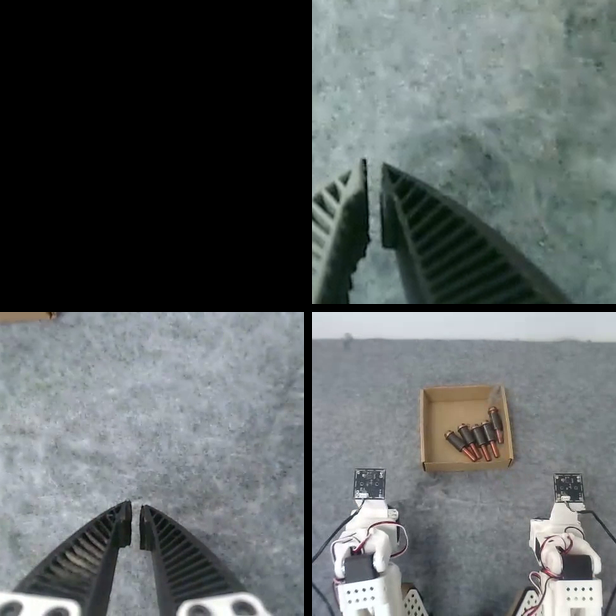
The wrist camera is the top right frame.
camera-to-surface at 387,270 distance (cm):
14.2
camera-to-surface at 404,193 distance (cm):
12.3
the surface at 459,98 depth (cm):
14.7
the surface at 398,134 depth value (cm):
14.6
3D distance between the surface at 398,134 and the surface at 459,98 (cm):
1.9
